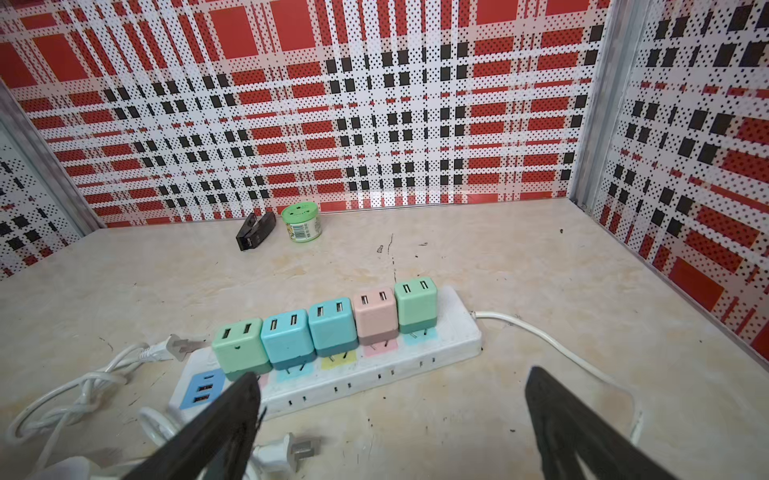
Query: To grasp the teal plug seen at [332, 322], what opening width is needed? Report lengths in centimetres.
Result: around 4.1 cm
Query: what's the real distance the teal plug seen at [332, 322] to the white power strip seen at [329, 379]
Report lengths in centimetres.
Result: around 4.9 cm
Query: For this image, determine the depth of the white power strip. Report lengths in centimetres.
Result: around 24.7 cm
